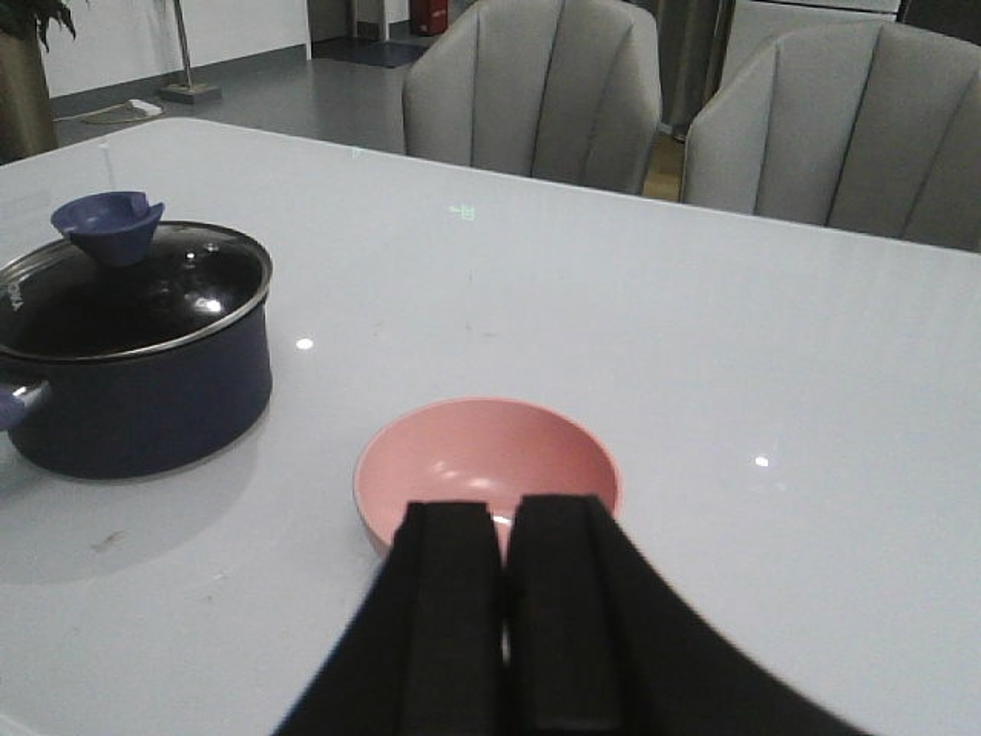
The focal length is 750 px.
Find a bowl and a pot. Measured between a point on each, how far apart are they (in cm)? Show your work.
Bowl: at (492, 451), depth ≈ 44.1 cm
Pot: at (134, 367), depth ≈ 40.4 cm
Difference across the image ≈ 19.8 cm
Depth difference = 44.1 - 40.4 = 3.7 cm
Distance = sqrt(difference across the image^2 + depth difference^2) = sqrt(19.8^2 + 3.7^2) = 20.1 cm
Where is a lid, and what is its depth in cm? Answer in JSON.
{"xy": [69, 307], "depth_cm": 43.2}
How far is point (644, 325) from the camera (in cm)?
63.9
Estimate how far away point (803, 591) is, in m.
0.398
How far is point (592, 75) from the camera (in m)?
1.326
